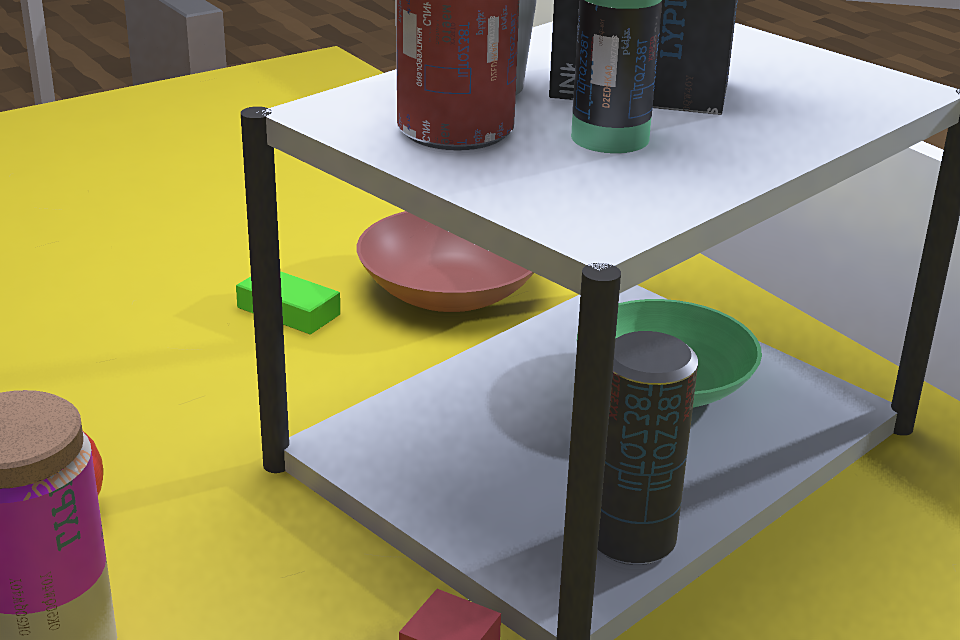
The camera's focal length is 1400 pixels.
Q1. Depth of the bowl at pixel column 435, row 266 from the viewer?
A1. 1.174 m

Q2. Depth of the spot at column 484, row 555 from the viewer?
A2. 0.833 m

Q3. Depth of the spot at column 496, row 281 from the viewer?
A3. 1.154 m

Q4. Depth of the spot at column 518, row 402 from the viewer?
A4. 0.976 m

